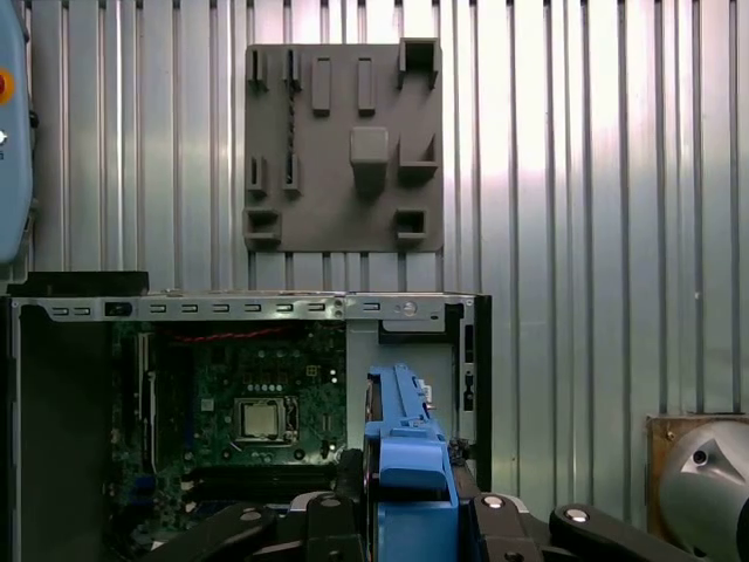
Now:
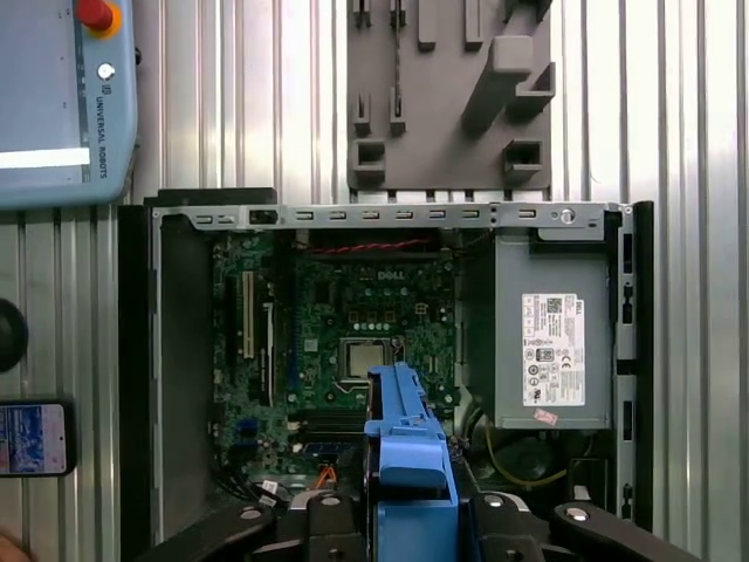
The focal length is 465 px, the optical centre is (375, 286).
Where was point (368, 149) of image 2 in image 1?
[260, 216]
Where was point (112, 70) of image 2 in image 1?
[5, 136]
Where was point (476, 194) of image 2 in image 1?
[371, 256]
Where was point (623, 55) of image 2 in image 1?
[513, 121]
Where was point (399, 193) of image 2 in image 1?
[296, 255]
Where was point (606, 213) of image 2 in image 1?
[447, 306]
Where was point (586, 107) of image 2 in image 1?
[478, 171]
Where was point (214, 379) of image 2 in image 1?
[112, 439]
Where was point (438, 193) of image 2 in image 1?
[333, 255]
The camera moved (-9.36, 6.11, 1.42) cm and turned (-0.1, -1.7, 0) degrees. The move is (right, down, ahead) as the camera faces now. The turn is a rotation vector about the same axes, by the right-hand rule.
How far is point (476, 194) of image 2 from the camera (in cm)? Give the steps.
Same point in image 1: (371, 256)
Lens distortion: small
Without the rotation = (371, 256) rotated by (0.1, 1.7, 0) degrees = (385, 255)
Shift in x = 385 - 476 = -91 px
Pixels from centre = 385 - 375 = 10 px
Depth = (focal length * move right - pixels from centre * move ahead) / shift = (465 * (-9.36) - 10 * 1.42) / (-91) = (-4352.4 - 14.2) / (-91) = -4366.6 / (-91) = 48.0 cm
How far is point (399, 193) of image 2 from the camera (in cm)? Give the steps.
Same point in image 1: (296, 255)
Lens distortion: small
Without the rotation = (296, 255) rotated by (0.1, 1.7, 0) degrees = (310, 254)
Shift in x = 310 - 399 = -89 px
Pixels from centre = 310 - 375 = -65 px
Depth = (focal length * move right - pixels from centre * move ahead) / shift = (465 * (-9.36) - (-65) * 1.42) / (-89) = (-4352.4 - (-92.3)) / (-89) = -4260.1 / (-89) = 47.9 cm
